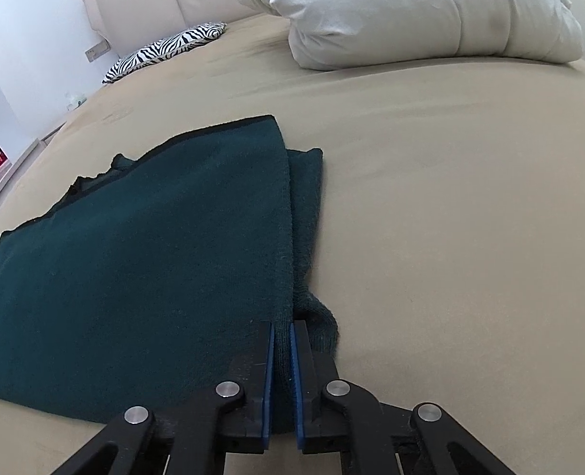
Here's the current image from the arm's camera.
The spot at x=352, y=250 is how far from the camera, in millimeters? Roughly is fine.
177 mm.
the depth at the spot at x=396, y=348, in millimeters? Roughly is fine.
132 mm.
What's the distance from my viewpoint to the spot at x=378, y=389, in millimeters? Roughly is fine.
121 mm.
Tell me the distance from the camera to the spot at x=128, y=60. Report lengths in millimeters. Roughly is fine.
1067 mm.
